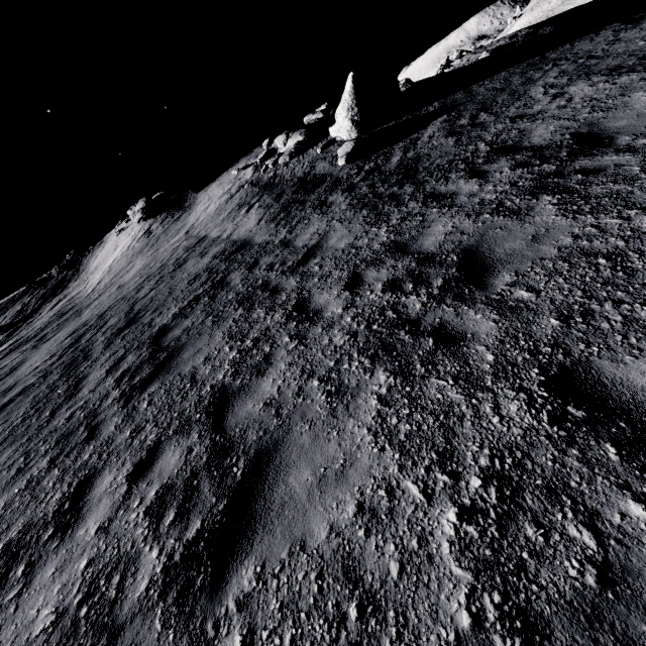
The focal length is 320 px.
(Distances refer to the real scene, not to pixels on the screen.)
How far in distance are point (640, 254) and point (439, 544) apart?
358 cm

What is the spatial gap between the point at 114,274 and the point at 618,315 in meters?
20.7

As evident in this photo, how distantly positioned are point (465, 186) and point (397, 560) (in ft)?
22.9

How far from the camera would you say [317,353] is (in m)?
4.48

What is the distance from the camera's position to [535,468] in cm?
228

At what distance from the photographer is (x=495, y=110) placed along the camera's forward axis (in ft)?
32.7

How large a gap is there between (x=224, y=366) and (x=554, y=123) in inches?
349

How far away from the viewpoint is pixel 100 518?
12.4 ft

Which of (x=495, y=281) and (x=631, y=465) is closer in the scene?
(x=631, y=465)

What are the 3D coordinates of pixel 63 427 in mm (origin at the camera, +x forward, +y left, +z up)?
(6109, 4916, -1976)

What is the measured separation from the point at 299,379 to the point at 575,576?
10.00 ft

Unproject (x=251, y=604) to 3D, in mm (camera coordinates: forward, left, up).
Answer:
(2381, 525, -2072)

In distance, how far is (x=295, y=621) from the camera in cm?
219

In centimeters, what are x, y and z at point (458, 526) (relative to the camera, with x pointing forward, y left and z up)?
(221, -93, -139)

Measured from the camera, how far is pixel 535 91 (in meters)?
9.66

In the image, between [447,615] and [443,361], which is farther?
[443,361]

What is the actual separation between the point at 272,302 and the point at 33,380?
8.07 m

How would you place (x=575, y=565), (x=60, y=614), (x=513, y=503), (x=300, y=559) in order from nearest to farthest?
(x=575, y=565), (x=513, y=503), (x=300, y=559), (x=60, y=614)

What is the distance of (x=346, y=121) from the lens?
13.6 meters

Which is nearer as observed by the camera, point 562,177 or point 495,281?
point 495,281

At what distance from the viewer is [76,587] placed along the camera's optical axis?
10.4ft

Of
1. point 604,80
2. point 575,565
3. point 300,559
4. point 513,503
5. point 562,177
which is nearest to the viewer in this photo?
point 575,565

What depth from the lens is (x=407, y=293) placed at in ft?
15.4
